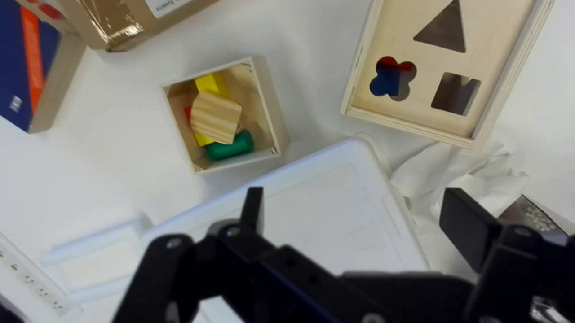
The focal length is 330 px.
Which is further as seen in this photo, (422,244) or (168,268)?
(422,244)

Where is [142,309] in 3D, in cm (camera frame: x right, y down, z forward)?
(-3.6, 3.6, 8.0)

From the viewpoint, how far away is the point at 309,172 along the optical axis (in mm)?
370

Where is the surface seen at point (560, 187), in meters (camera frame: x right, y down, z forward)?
(0.360, 0.032, 0.439)

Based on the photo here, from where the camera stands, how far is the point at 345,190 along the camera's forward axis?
0.369m

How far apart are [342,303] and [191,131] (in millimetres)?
430

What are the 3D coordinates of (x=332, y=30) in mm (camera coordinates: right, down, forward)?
(55, -173, 429)

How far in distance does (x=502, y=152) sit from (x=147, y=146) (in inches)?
20.75

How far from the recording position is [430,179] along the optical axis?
1.429ft

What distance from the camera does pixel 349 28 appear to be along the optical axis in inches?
16.74

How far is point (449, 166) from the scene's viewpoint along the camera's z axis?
41.6 centimetres

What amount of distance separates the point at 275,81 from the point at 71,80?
1.093ft

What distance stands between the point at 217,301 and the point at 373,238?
0.808 ft

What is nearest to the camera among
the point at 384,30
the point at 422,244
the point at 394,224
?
the point at 384,30

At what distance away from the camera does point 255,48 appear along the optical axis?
0.453 meters

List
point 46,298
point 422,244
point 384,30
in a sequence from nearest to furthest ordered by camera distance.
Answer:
point 384,30
point 422,244
point 46,298

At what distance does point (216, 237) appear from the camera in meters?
0.112

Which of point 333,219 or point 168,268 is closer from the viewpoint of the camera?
point 168,268

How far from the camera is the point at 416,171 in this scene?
0.442 metres

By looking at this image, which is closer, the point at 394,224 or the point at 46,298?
the point at 394,224

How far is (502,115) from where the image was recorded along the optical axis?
0.425 meters

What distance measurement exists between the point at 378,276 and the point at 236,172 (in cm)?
43.7

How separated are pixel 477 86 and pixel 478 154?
14.1cm
